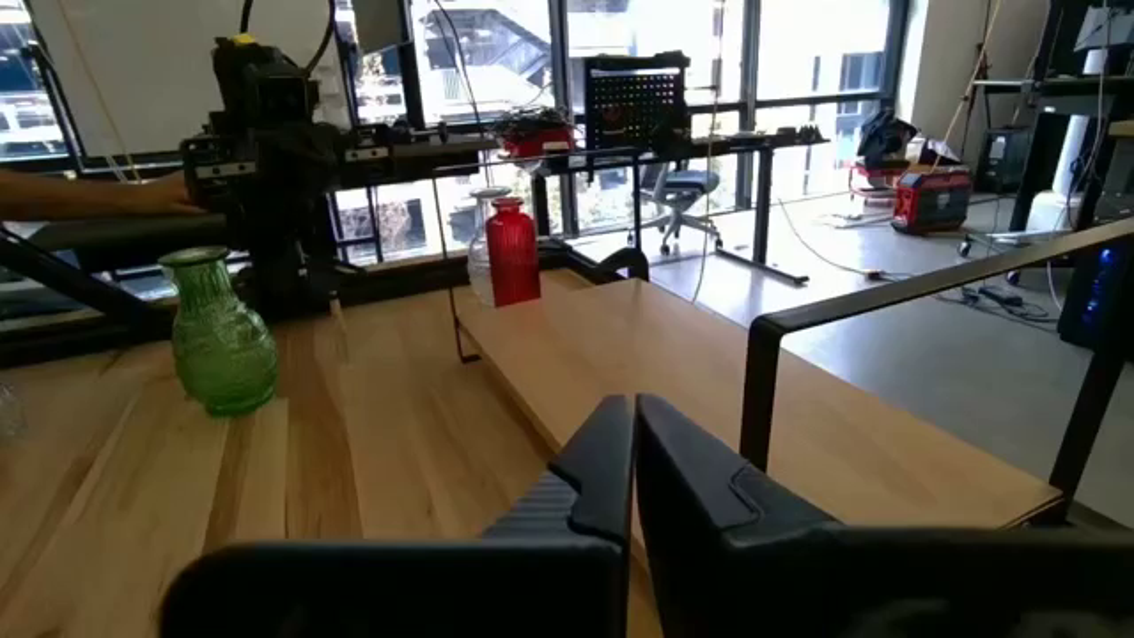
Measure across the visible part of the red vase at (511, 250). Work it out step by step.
Actual span ≈ 4.8 cm
Opposite edges: (490, 253), (536, 248)
Span in pixels = √((536 − 490)² + (253 − 248)²) = 46 px
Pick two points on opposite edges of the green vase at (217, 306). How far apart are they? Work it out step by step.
Actual span ≈ 14.0 cm
Opposite edges: (209, 247), (234, 416)
Span in pixels = √((234 − 209)² + (416 − 247)²) = 171 px
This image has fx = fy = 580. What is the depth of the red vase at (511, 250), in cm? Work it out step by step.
Distance = focal length × actual span / span in pixels = 580 × 4.8 / 46 = 60.5 cm
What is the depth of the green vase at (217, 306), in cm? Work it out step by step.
Distance = focal length × actual span / span in pixels = 580 × 14.0 / 171 = 47.5 cm
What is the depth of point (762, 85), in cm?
431.5
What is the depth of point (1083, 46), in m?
2.904
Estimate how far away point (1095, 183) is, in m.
2.619
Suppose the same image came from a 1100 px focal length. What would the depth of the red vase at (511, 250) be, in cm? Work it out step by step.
Distance = focal length × actual span / span in pixels = 1100 × 4.8 / 46 = 114.8 cm
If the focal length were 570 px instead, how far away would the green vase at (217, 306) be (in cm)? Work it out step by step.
Distance = focal length × actual span / span in pixels = 570 × 14.0 / 171 = 46.7 cm
